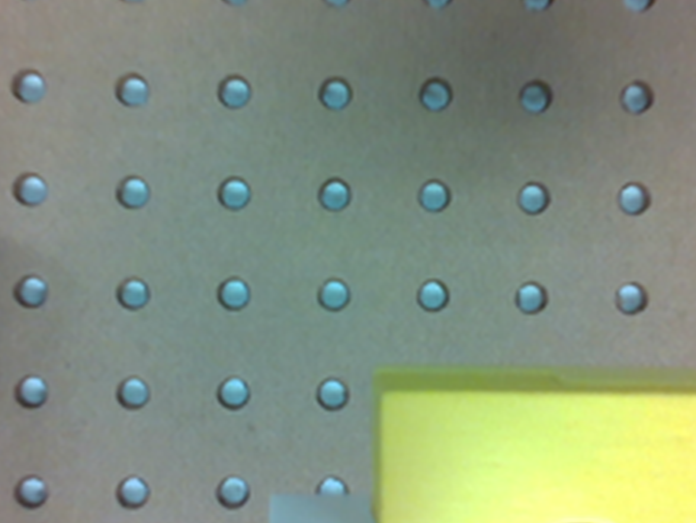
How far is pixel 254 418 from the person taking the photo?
0.241m

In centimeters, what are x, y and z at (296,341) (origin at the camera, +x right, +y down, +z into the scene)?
(-1.3, 2.0, 24.1)

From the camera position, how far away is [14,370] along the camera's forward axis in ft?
0.778

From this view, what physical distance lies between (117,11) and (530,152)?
0.347 ft

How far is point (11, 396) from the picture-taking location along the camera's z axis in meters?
0.237

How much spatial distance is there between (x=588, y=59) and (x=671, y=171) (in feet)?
0.112

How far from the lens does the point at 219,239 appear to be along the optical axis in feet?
0.783

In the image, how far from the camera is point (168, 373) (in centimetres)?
23.9

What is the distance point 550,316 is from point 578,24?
0.071 m

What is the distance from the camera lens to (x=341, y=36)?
0.785 ft

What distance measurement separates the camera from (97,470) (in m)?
0.239

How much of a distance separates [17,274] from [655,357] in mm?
157

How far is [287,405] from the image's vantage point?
0.241m

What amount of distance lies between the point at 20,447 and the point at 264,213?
8.2 centimetres

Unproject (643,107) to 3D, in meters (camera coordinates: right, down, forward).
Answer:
(0.072, -0.038, 0.246)

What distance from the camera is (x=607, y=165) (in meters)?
0.244

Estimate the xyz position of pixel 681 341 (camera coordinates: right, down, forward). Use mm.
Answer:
(82, 20, 246)

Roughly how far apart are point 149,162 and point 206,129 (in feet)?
0.052
